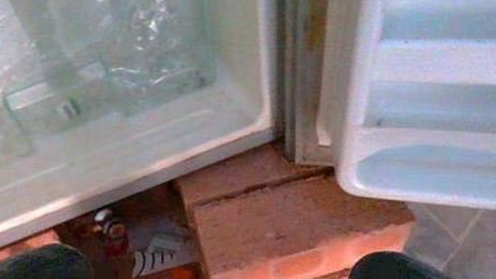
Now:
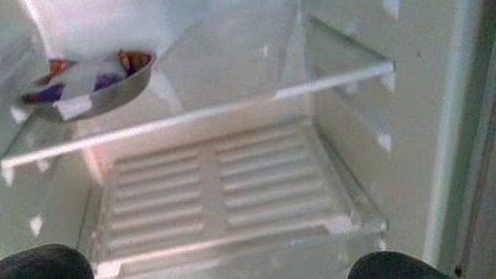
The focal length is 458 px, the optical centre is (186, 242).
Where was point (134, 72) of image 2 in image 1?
out of view
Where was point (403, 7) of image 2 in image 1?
out of view
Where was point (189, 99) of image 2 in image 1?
out of view
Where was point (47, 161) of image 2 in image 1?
out of view
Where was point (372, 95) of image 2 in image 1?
out of view
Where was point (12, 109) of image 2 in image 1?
out of view
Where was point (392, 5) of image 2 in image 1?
out of view
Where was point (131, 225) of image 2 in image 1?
out of view
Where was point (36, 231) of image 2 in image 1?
out of view
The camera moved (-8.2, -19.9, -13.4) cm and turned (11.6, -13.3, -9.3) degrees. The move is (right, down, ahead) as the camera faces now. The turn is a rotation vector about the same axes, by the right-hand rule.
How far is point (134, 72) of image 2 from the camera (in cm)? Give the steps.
Match in image 1: out of view, so can't triangulate
Depth by eye ≈ 46.8 cm
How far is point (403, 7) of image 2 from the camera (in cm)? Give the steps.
Match in image 1: out of view, so can't triangulate
Depth by eye ≈ 35.4 cm
